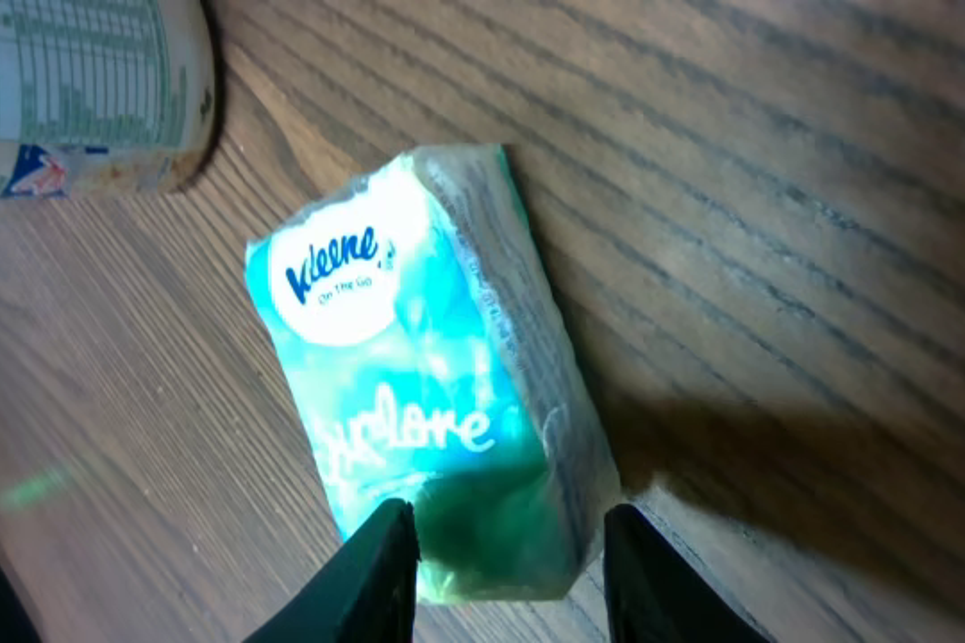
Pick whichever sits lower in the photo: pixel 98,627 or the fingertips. Pixel 98,627 is lower in the photo.
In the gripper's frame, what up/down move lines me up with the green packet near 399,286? You'd move 3.9 cm up.
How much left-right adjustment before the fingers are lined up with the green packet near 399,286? Just about 1.9 cm left.
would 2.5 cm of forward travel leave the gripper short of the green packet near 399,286 nope
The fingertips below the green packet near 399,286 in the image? Yep.
